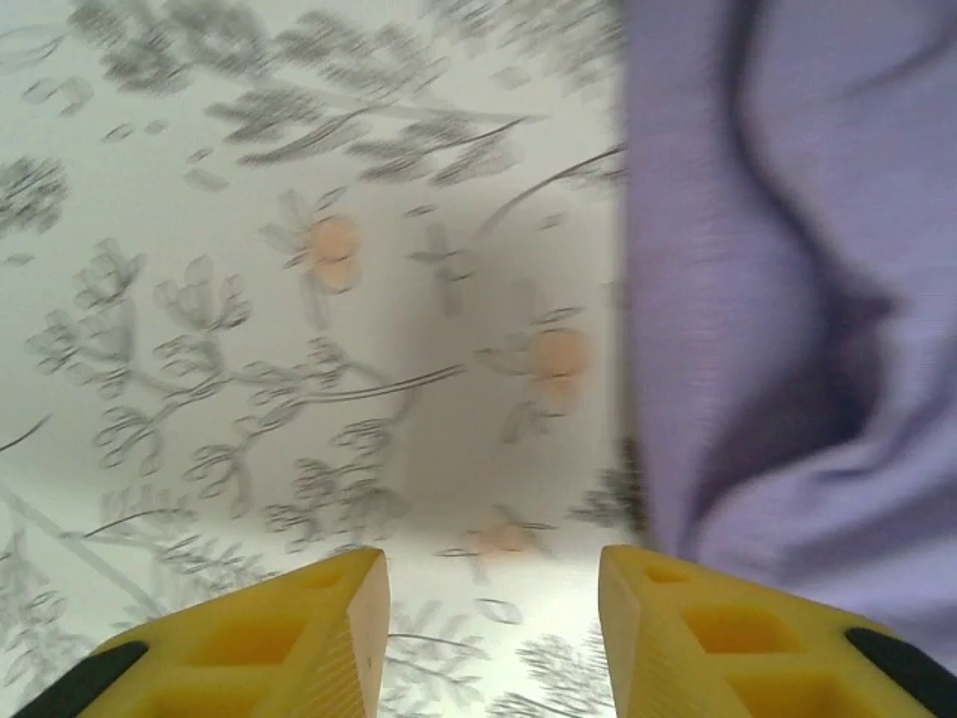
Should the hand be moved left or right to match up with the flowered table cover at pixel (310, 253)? left
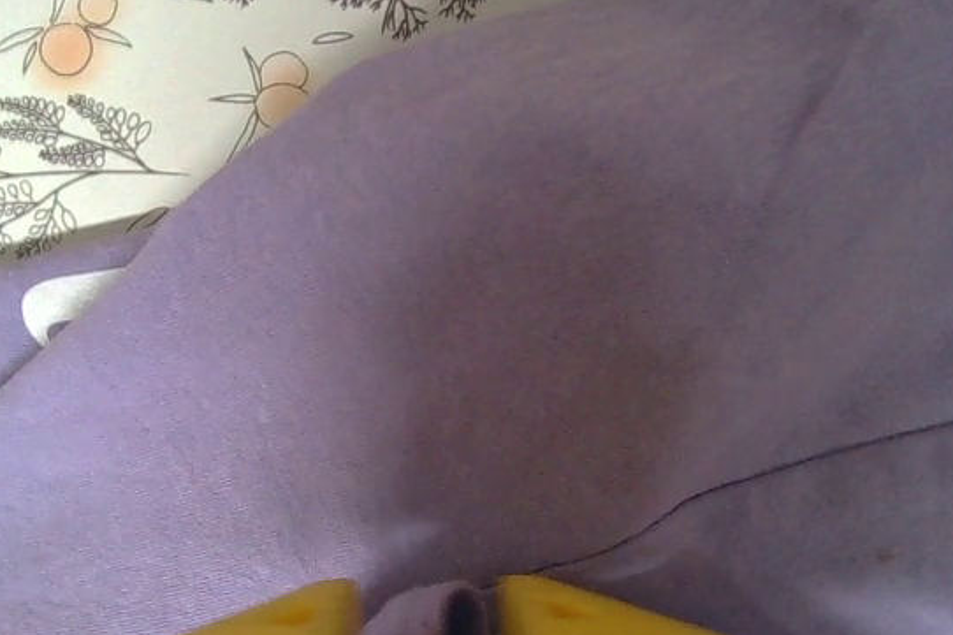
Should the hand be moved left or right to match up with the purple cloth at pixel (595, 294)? right
